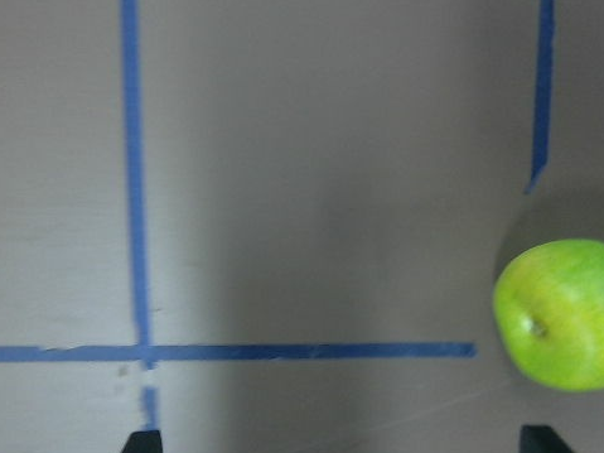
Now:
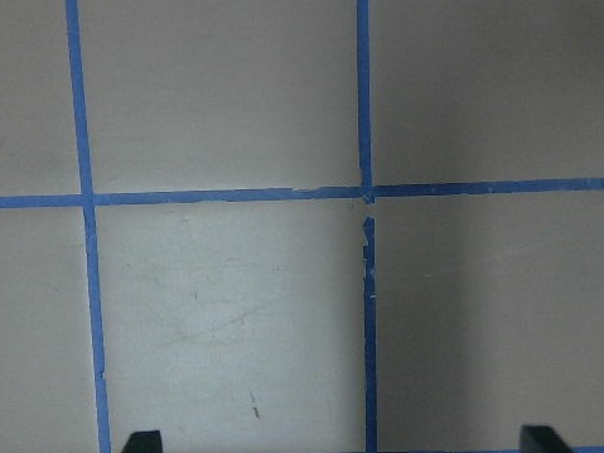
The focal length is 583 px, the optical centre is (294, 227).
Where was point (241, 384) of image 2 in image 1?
out of view
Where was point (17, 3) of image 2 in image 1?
out of view
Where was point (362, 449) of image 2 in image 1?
out of view
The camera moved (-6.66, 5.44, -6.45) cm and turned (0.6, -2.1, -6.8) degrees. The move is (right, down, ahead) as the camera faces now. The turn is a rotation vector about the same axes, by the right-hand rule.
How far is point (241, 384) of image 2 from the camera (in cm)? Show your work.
In image 1: out of view, so can't triangulate
Estimated depth ≈ 50.7 cm
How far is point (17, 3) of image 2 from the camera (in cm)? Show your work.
In image 1: out of view, so can't triangulate
Estimated depth ≈ 46.6 cm
